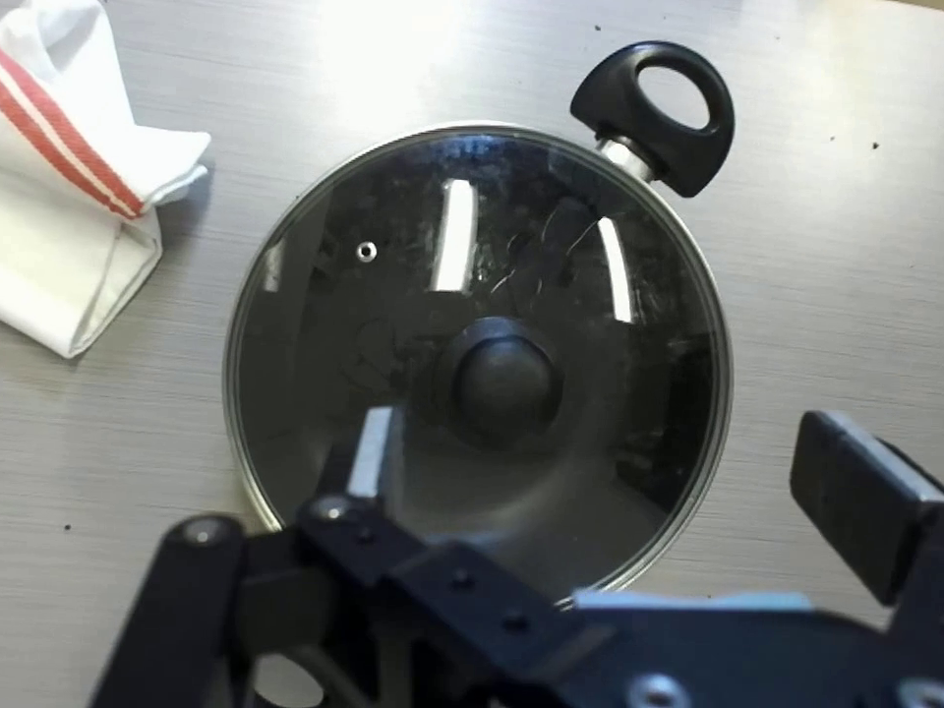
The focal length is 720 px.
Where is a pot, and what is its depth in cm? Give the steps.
Location: (479, 291)
Edges: (233, 317), (723, 321)
Apparent size = √((723 - 233)² + (321 - 317)²) = 490 px
True size ≈ 23.5 cm
Depth = focal length · true size / apparent size = 720 · 23.5 / 490 = 34.5 cm
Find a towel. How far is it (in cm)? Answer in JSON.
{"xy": [11, 178], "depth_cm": 39.6}
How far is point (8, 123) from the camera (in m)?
0.363
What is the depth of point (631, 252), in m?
0.353
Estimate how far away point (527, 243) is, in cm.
34.2
